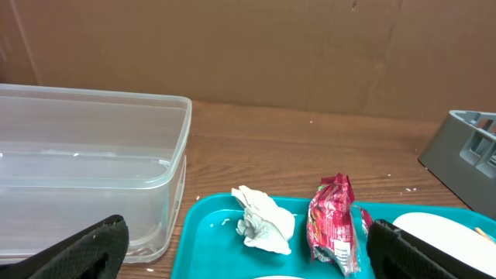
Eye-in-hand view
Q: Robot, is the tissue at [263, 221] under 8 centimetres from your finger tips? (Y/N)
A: N
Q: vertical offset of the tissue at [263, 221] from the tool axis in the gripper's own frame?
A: 11.7 centimetres down
